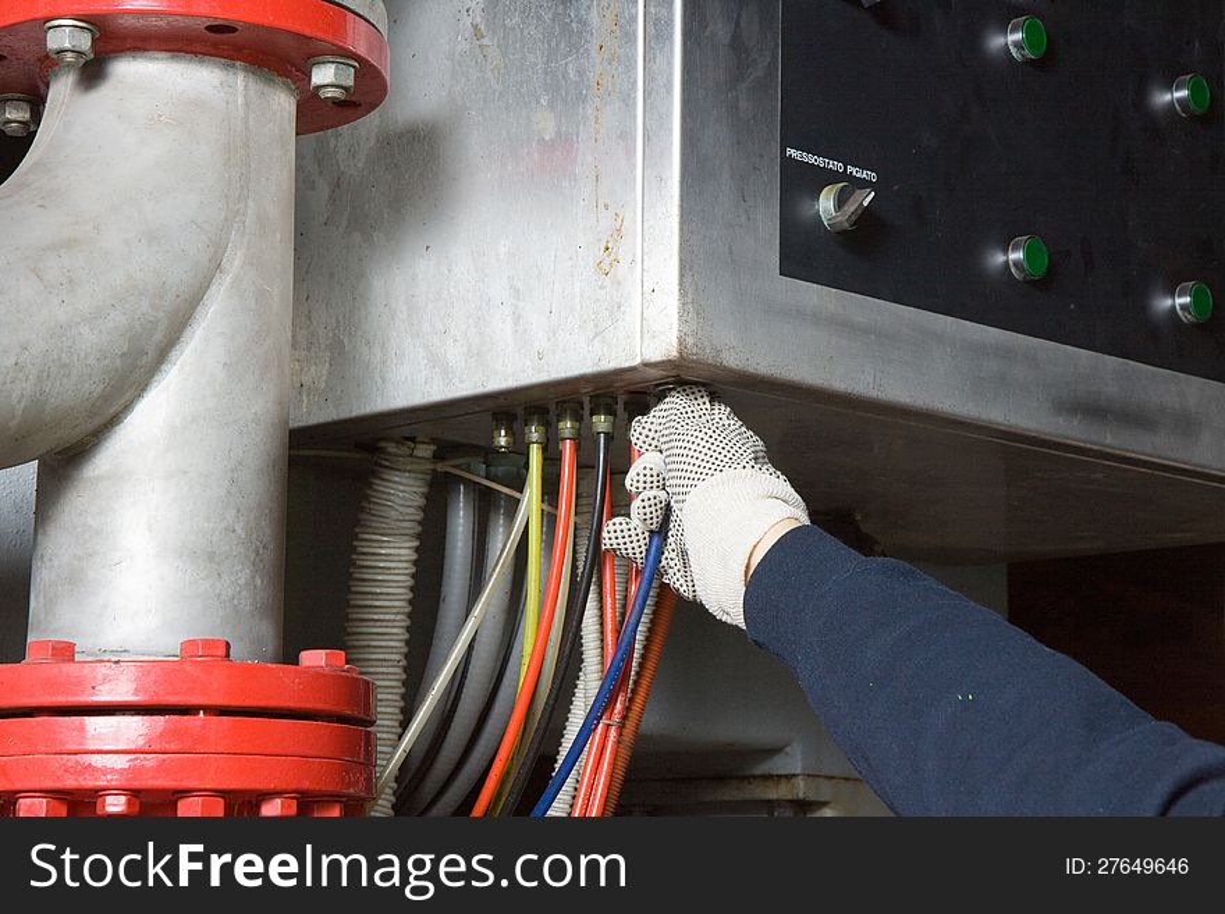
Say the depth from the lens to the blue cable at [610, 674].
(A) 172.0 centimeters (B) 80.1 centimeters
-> A
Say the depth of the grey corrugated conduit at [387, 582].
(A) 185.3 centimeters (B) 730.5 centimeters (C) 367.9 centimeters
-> A
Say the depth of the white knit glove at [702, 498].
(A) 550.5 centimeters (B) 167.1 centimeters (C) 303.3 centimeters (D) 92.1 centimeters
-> B
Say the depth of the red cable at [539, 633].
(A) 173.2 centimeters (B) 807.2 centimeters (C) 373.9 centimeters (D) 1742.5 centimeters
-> A
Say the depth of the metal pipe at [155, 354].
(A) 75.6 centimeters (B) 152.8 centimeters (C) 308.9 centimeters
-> B
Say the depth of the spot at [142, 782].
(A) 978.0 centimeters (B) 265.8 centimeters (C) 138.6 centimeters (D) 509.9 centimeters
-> C
